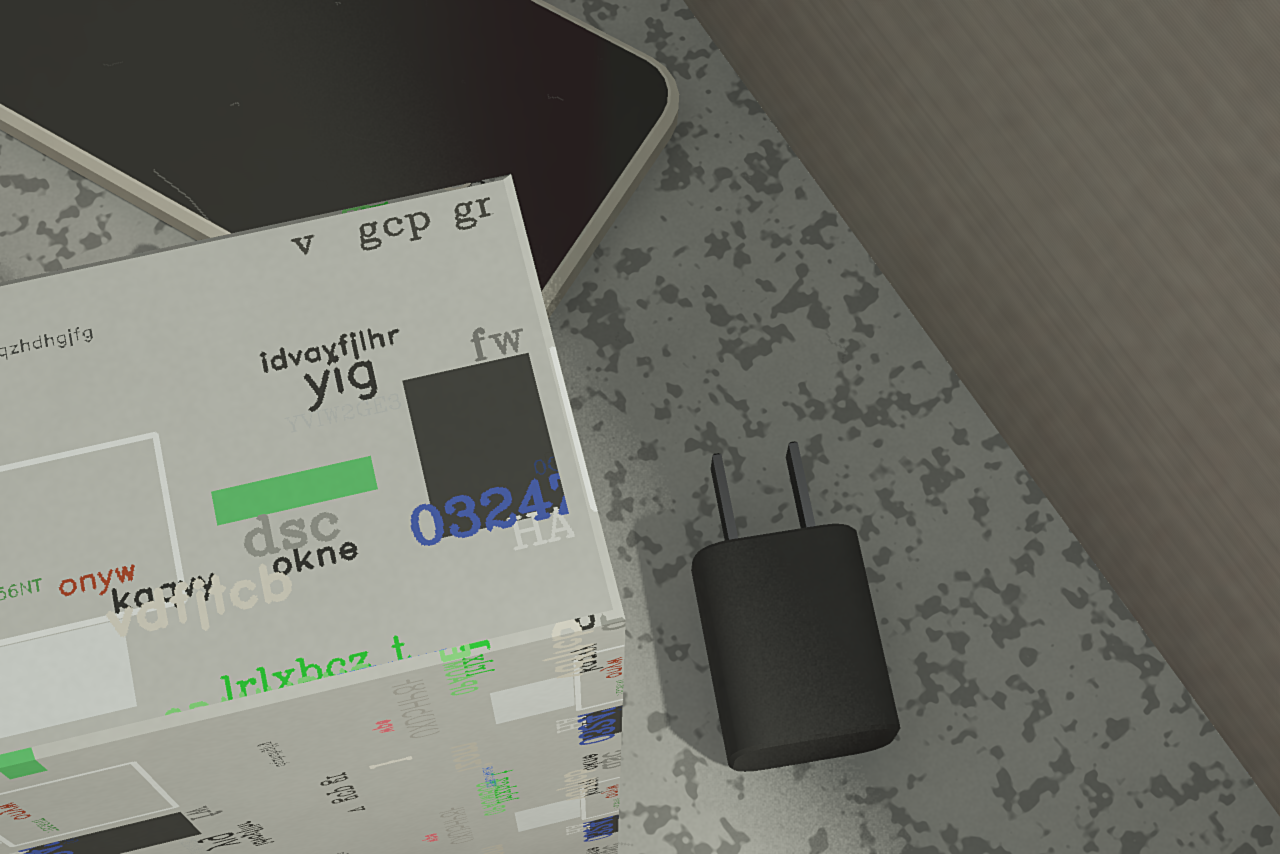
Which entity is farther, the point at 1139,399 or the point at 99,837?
the point at 1139,399

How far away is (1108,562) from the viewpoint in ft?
1.10

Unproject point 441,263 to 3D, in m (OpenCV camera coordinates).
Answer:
(-0.016, -0.014, 0.170)

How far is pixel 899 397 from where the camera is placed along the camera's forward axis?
0.35 metres

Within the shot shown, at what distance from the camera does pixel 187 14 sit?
36.7 cm

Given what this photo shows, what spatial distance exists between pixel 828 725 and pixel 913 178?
88 mm

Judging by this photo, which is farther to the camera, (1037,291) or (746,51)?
(746,51)

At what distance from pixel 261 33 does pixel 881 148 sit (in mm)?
115

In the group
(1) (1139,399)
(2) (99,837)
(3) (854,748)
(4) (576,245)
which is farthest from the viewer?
(4) (576,245)

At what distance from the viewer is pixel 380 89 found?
362mm

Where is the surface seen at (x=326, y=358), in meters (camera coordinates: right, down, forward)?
(-0.026, -0.006, 0.166)

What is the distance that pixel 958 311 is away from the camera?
337 mm

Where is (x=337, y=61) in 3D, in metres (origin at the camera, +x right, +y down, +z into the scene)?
(-0.054, -0.065, 0.364)

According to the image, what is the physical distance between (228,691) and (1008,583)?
0.671 feet

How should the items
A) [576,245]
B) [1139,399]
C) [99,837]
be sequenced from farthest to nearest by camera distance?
[576,245] → [1139,399] → [99,837]

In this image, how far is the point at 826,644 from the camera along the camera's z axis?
31.5 centimetres

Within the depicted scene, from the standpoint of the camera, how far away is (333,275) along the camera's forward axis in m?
0.17

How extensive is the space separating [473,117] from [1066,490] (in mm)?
121

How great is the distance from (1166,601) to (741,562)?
0.07m

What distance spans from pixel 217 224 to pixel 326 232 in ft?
0.61

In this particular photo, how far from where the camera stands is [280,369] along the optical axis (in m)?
0.17

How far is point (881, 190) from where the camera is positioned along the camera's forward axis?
340mm

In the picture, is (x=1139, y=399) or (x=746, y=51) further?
(x=746, y=51)
